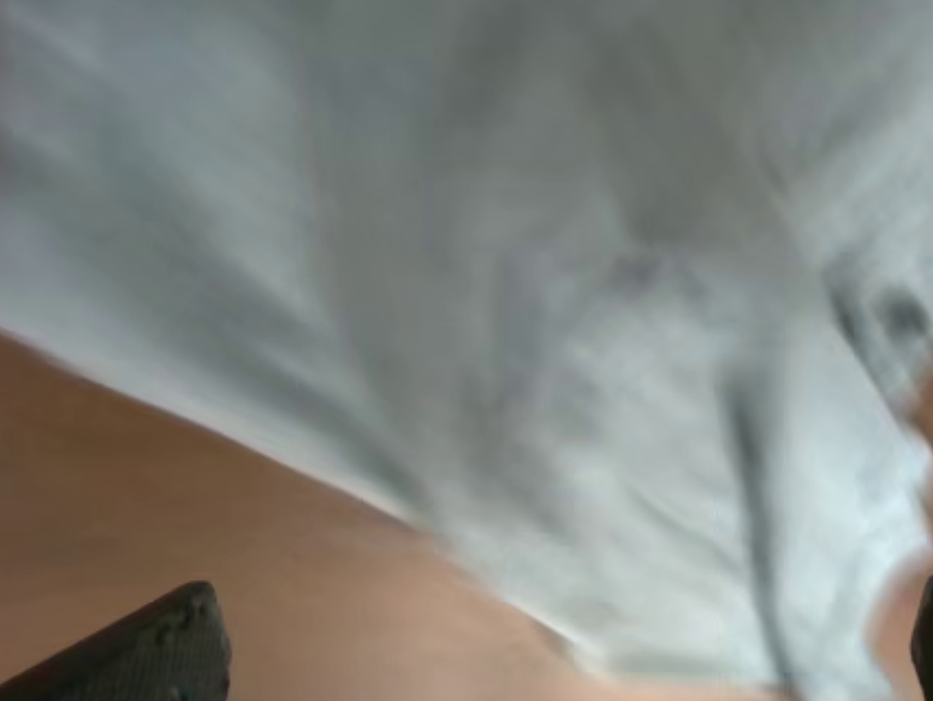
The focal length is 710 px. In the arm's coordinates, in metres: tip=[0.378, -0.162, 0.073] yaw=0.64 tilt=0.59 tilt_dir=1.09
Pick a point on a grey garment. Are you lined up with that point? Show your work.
Grey garment: at (546, 242)
Where the gripper would land: (384, 443)
Error right in the picture ≈ 0.043 m
Error up in the picture ≈ 0.046 m
Picture right, in the arm's axes = (cos(yaw), sin(yaw)) = (cos(0.64), sin(0.64)) = (0.802, 0.597)
Picture up, in the arm's axes = (-sin(yaw), cos(yaw)) = (-0.597, 0.802)
Move = error right × picture right + error up × picture up = 0.043 × (0.802, 0.597) + 0.046 × (-0.597, 0.802) = (0.007, 0.063) m
New position = tip + move = (0.378, -0.162) + (0.007, 0.063) = (0.385, -0.099) m
Distance to move = √(0.007² + 0.063²) = 0.063 m
Lined up (within 0.02 m)? 0.063 ≥ 0.02, so no
